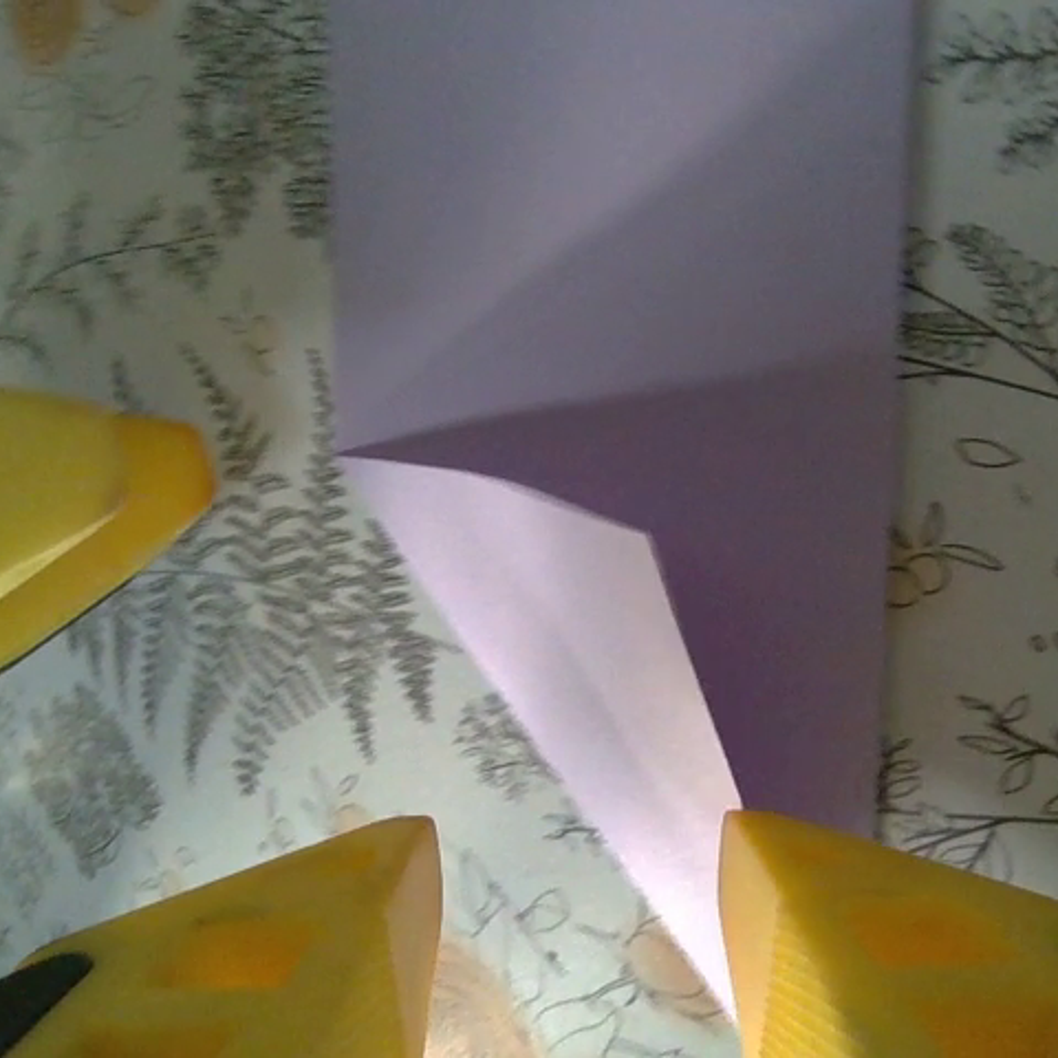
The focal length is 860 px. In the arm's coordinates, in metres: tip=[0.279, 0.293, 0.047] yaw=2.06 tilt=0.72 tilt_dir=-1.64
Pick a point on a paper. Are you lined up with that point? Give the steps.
Paper: at (620, 214)
Spot straight below the gripper: (726, 761)
Error right in the image ≈ -0.014 m
Error up in the image ≈ 0.078 m
Image right, in the arm's axes = (cos(yaw), sin(yaw)) = (cos(2.06), sin(2.06)) = (-0.470, 0.883)
Image up, in the arm's axes = (-sin(yaw), cos(yaw)) = (-0.883, -0.470)
Move = error right × image right + error up × image up = -0.014 × (-0.470, 0.883) + 0.078 × (-0.883, -0.470) = (-0.062, -0.049) m
Goal = tip + move = (0.279, 0.293) + (-0.062, -0.049) = (0.217, 0.244) m
Length of the move = √((-0.062)² + (-0.049)²) = 0.079 m
Lined up (within 0.02 m)? 0.079 ≥ 0.02, so no
